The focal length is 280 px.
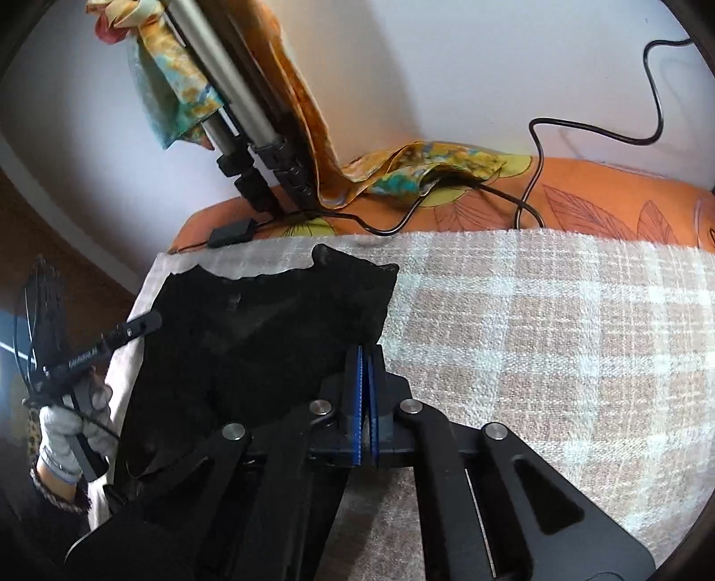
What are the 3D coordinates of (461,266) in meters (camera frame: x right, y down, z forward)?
(0.053, -0.012, 0.133)

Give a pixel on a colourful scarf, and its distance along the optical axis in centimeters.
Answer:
[174, 80], 10.4 centimeters

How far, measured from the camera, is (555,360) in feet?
0.30

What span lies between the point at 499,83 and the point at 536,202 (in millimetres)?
80

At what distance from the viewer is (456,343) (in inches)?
4.56

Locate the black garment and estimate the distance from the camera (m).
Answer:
(268, 322), 0.168 m

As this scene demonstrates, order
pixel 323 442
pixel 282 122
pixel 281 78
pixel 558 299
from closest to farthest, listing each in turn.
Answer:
pixel 323 442 → pixel 558 299 → pixel 281 78 → pixel 282 122

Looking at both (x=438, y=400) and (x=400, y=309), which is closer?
(x=438, y=400)

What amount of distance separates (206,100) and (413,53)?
0.13m

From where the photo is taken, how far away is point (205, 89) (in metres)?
0.12

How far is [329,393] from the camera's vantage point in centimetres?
8.6

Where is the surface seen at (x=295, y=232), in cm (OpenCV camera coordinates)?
(-4.8, -4.5, 20.7)

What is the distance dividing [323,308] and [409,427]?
0.09 m

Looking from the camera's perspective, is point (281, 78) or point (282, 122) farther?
point (282, 122)

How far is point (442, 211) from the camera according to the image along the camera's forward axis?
156 mm

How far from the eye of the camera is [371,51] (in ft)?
0.42

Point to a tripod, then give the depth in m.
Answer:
(241, 111), 0.138 m

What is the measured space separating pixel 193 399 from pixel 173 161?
0.31m

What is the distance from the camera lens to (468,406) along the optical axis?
0.10 metres

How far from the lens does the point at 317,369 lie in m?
0.13

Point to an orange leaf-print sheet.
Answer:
[603, 201]
